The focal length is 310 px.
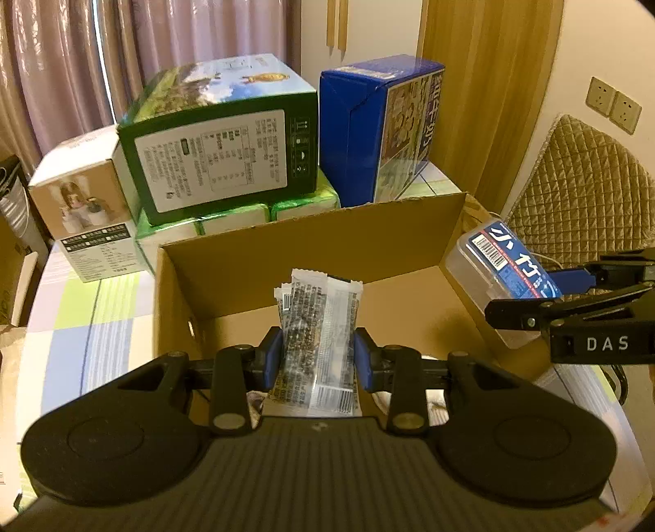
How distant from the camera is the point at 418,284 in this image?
390 mm

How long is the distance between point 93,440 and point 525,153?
3.569 feet

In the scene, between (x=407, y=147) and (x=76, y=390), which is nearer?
(x=76, y=390)

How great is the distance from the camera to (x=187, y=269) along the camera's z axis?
0.27 m

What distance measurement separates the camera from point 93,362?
0.29 m

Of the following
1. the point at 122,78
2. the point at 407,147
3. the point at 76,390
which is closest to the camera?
the point at 76,390

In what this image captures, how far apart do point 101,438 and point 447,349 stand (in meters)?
0.35

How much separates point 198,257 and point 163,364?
0.650ft

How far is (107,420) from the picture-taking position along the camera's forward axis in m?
0.05

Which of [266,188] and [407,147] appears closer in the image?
[266,188]

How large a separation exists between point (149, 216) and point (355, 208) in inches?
8.83

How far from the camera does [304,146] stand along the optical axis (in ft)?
1.01

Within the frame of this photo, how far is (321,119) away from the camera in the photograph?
373 millimetres

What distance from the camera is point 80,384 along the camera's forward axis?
0.27 metres

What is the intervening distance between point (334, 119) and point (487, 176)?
0.65 meters

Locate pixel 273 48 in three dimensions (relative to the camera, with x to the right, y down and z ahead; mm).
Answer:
(-194, -881, 1040)

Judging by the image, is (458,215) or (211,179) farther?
(458,215)

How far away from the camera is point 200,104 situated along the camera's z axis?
0.24m

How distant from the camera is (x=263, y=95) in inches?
10.04

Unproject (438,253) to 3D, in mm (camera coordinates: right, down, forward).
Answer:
(158, -10, 390)

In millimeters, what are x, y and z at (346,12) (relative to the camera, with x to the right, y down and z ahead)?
(75, -689, 640)

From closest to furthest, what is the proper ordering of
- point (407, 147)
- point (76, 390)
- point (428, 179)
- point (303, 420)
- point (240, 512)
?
1. point (240, 512)
2. point (303, 420)
3. point (76, 390)
4. point (407, 147)
5. point (428, 179)

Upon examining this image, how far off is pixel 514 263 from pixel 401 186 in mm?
358
